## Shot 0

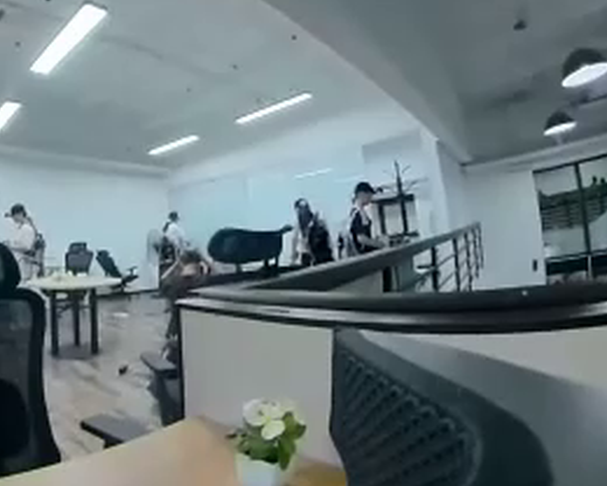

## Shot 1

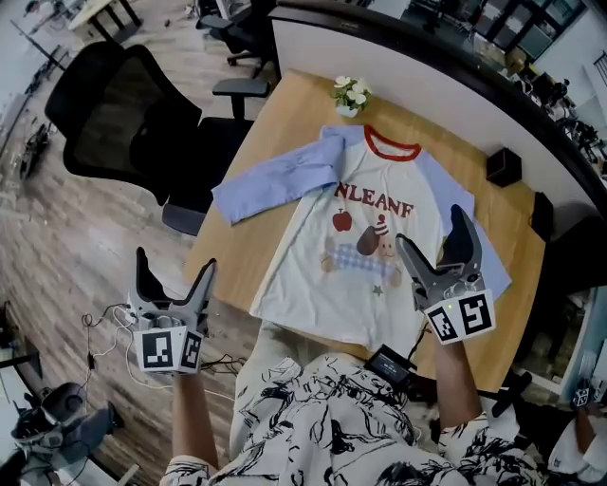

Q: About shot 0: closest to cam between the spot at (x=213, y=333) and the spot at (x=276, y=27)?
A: spot at (x=213, y=333)
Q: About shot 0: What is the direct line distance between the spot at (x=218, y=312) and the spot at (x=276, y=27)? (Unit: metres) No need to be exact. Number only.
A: 4.2
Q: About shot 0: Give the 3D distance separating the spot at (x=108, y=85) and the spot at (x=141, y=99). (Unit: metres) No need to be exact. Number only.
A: 0.7
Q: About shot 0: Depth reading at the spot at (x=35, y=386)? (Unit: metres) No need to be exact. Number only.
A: 0.8
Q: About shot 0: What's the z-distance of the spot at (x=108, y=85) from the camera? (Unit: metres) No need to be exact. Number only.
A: 4.2
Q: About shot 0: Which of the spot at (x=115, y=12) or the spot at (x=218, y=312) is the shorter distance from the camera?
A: spot at (x=218, y=312)
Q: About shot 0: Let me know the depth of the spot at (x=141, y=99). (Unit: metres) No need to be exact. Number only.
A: 4.8
